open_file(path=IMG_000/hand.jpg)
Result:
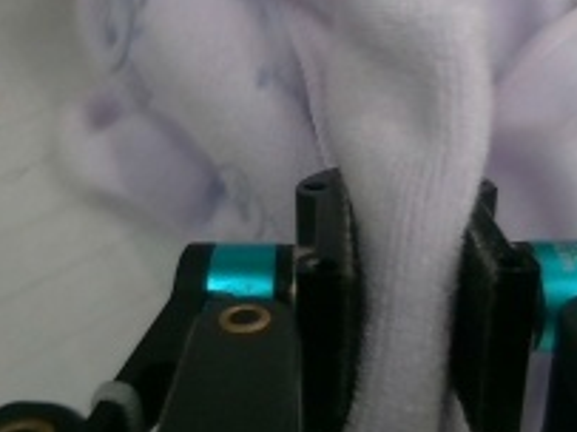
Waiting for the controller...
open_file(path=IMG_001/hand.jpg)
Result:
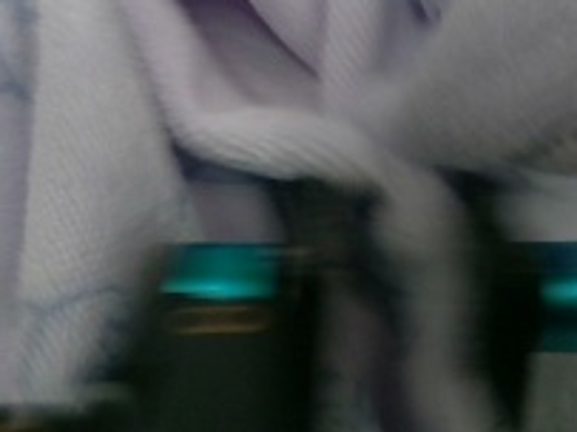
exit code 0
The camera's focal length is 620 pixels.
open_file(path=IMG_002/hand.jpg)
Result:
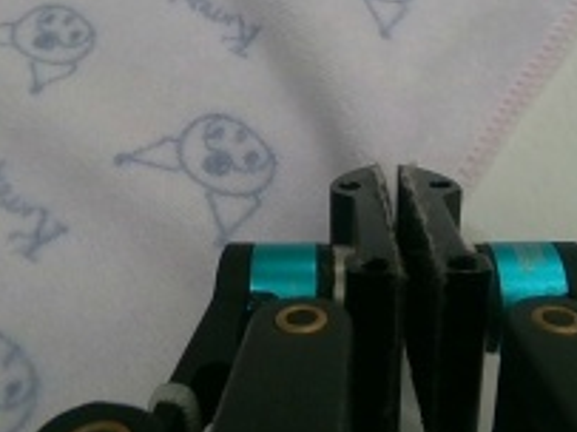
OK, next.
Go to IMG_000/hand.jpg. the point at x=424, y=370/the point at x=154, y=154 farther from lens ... The point at x=154, y=154.
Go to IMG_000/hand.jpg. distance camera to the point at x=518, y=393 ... 77 mm.
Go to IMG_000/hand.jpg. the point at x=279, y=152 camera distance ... 157 mm.
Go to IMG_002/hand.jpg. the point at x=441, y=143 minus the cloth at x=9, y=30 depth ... -27 mm.
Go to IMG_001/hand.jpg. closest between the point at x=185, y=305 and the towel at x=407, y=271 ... The point at x=185, y=305.
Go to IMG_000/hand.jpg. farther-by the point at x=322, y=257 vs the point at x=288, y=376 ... 21 mm.
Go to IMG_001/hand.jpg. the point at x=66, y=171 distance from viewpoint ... 114 mm.
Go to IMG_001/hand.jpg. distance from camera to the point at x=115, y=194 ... 116 mm.
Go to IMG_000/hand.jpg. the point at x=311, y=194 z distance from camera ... 96 mm.
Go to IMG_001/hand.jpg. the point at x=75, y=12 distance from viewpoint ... 128 mm.
